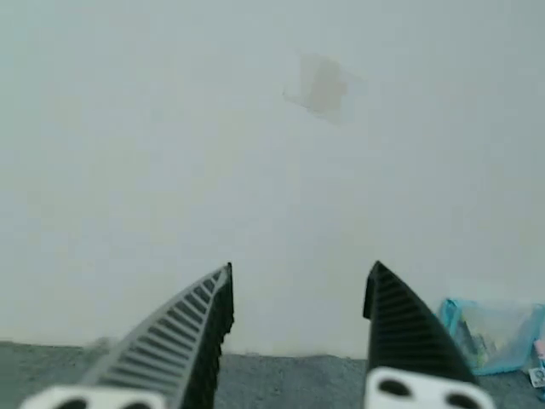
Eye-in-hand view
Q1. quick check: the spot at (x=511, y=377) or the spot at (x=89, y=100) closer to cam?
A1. The spot at (x=89, y=100)

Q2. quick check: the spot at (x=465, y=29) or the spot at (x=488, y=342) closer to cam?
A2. The spot at (x=465, y=29)

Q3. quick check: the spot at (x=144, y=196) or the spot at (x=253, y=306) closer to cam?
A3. The spot at (x=144, y=196)

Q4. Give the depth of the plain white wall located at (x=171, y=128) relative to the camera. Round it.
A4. 15 in

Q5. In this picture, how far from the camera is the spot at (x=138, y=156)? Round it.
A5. 15 in

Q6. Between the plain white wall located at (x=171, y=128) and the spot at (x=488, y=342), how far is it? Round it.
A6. 22 in

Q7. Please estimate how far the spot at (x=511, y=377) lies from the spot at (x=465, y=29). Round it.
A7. 21 in

